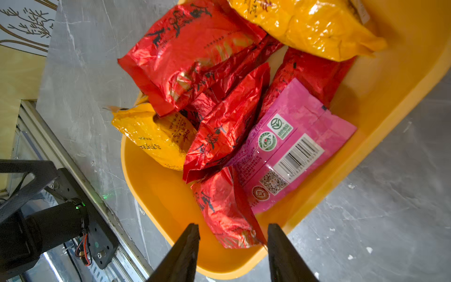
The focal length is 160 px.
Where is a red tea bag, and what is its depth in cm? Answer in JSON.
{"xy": [177, 60], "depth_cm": 11.0}
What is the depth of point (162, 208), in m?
0.17
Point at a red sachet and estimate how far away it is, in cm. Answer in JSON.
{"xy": [219, 196], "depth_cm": 11.1}
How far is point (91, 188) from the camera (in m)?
0.31
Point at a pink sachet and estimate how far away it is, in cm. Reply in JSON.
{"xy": [298, 134], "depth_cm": 11.3}
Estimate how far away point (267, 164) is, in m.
0.12
